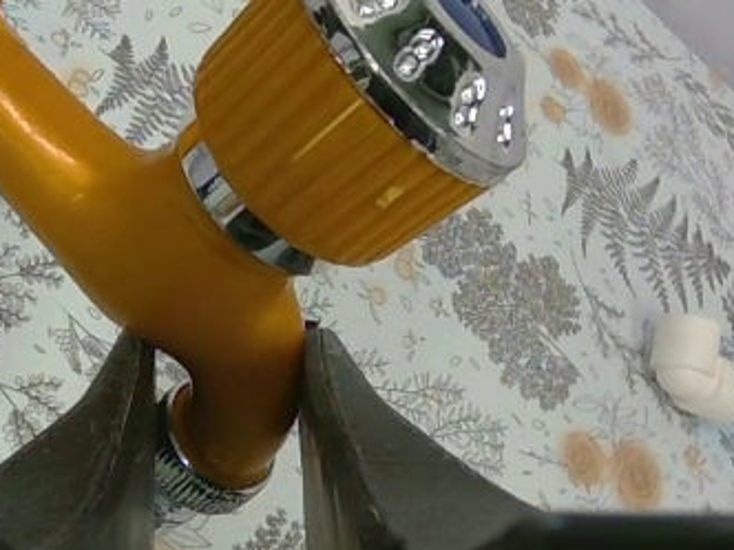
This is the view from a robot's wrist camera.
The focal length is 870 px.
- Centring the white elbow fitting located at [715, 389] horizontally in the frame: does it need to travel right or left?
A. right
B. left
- B
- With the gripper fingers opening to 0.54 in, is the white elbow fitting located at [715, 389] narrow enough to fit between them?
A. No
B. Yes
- A
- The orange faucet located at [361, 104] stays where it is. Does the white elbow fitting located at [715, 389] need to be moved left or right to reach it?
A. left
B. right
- A
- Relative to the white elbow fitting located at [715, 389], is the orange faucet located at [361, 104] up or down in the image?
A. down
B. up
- B
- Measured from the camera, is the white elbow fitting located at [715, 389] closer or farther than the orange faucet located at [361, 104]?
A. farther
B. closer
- A
